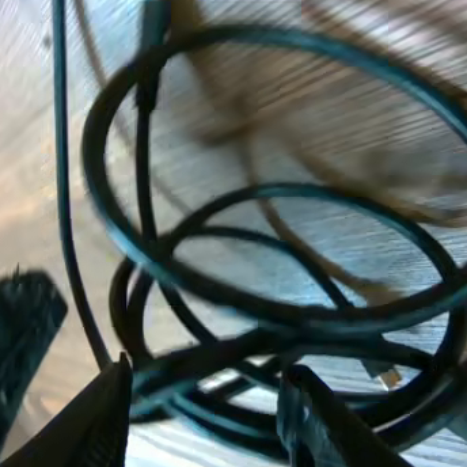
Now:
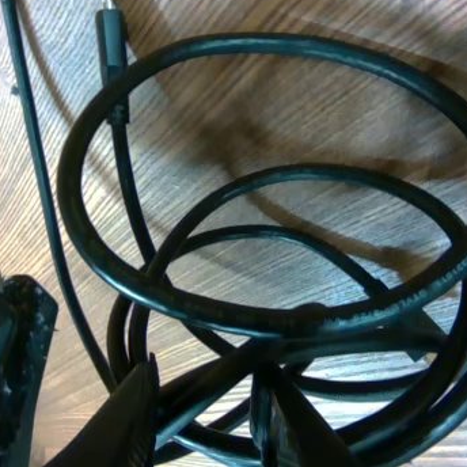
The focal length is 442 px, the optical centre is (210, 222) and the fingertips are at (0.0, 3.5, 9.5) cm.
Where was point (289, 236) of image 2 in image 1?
[282, 249]
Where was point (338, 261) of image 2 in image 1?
[321, 280]
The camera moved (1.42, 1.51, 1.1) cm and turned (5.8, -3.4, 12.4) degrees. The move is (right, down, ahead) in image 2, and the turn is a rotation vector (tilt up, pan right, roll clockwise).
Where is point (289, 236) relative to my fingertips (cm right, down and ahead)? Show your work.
In image 1: (282, 249)
Lens distortion: small
With the camera's turn undone = (282, 249) rotated by (-5.8, 3.4, -12.4) degrees = (319, 275)
Shift in y = 275 - 236 = 39 px
Pixels from centre = 275 - 222 = 53 px
Depth = (focal length * move down - pixels from centre * move ahead) / shift = (442 * 1.51 - 53 * 1.1) / 39 = (667.42 - 58.3) / 39 = 609.12 / 39 = 15.6 cm
Right of the camera = (x - centre x) * depth / focal length = (289 - 210) * 15.6 / 442 = 2.8 cm
Down from the camera = (y - centre y) * depth / focal length = (236 - 222) * 15.6 / 442 = 0.5 cm
From the fingertips = (right, down, depth) - fingertips = (2.8, 0.5, 15.6) - (0.0, 3.5, 9.5) = (2.8, -3.0, 6.1) cm
Between the fingers? no
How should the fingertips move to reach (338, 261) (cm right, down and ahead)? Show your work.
In image 1: (321, 280)
Lens distortion: small
With the camera's turn undone = (321, 280) rotated by (-5.8, 3.4, -12.4) degrees = (366, 298)
Shift in y = 298 - 261 = 37 px
Pixels from centre = 298 - 222 = 76 px
Depth = (focal length * move down - pixels from centre * move ahead) / shift = (442 * 1.51 - 76 * 1.1) / 37 = (667.42 - 83.6) / 37 = 583.82 / 37 = 15.8 cm
Right of the camera = (x - centre x) * depth / focal length = (338 - 210) * 15.8 / 442 = 4.6 cm
Down from the camera = (y - centre y) * depth / focal length = (261 - 222) * 15.8 / 442 = 1.4 cm
From the fingertips = (right, down, depth) - fingertips = (4.6, 1.4, 15.8) - (0.0, 3.5, 9.5) = (4.6, -2.1, 6.3) cm
Between the fingers? no
